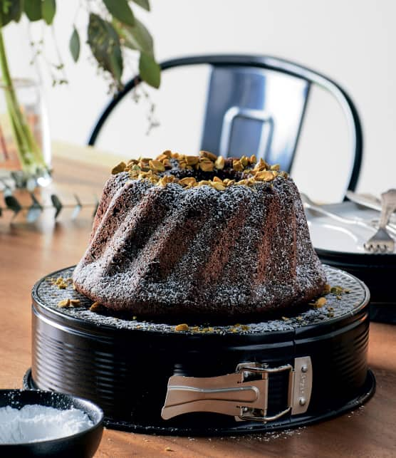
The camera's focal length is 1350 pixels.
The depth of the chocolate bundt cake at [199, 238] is 1.034 m.
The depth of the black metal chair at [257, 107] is 2.095 m.
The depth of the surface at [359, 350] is 1.075 m.
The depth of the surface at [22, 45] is 1.767 m.
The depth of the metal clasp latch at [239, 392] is 1.000 m.
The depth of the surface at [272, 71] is 2.075 m.
